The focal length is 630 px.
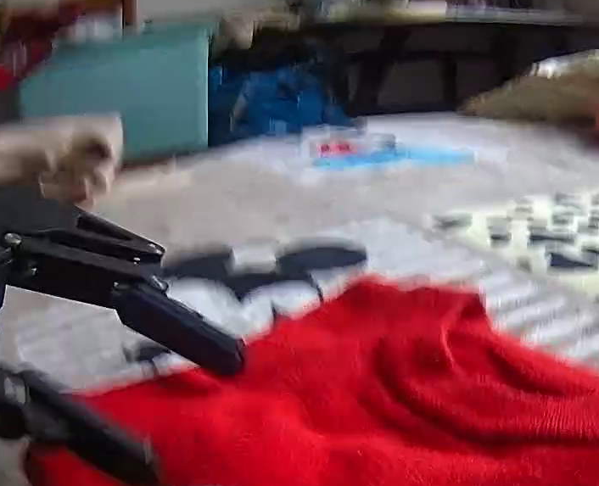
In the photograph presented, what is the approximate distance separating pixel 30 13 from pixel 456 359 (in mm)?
1429

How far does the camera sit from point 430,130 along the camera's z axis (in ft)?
3.005

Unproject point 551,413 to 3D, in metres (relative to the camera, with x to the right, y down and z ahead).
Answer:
(0.085, 0.056, 0.196)

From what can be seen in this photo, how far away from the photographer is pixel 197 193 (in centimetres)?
64.4

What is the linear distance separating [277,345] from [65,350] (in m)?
0.145

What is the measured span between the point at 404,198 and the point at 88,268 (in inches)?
14.49

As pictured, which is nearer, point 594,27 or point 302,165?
point 302,165

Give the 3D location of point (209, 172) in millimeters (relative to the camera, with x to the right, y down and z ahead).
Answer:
(-106, -85, 745)

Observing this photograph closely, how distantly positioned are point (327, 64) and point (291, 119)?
0.650 ft

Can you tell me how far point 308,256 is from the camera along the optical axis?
43.4 cm

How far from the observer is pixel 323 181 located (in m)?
0.646

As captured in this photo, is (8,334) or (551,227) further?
(551,227)

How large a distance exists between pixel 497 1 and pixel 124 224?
1.796 metres

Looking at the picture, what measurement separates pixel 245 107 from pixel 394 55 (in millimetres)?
389

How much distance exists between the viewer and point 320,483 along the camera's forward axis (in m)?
0.186

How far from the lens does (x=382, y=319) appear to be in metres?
0.272

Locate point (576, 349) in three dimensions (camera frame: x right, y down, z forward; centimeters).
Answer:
(13.2, 4.8, 27.9)

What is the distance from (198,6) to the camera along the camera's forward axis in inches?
72.54

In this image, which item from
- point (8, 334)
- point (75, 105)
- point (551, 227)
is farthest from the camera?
point (75, 105)

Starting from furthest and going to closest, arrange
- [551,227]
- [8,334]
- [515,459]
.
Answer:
[551,227]
[8,334]
[515,459]

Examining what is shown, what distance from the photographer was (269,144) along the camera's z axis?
2.964 ft

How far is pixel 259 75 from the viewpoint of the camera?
4.944 feet

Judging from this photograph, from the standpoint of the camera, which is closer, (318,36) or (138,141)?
(138,141)
